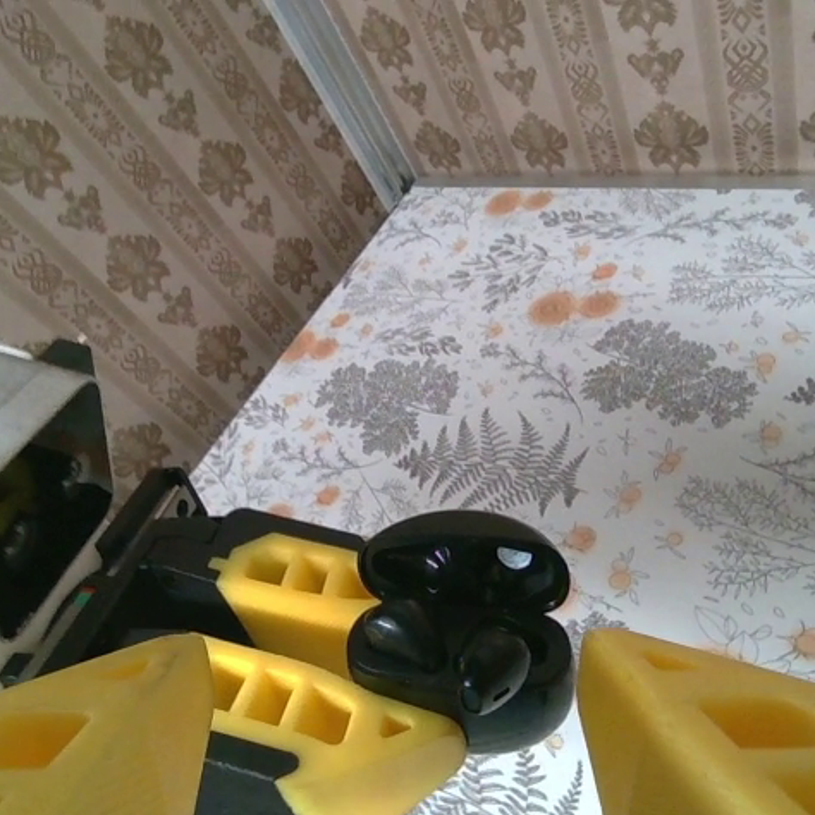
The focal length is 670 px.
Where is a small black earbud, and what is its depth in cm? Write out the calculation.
Position in the image: (494, 664)
Edges: (470, 712), (510, 632)
Span in pixels = √((510 - 470)² + (712 - 632)²) = 89 px
True span ≈ 1.7 cm
Distance from the camera = focal length · true span / span in pixels = 670 · 1.7 / 89 = 12.8 cm
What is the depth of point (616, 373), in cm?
51.2
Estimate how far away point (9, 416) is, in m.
0.12
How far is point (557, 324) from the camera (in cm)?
57.1
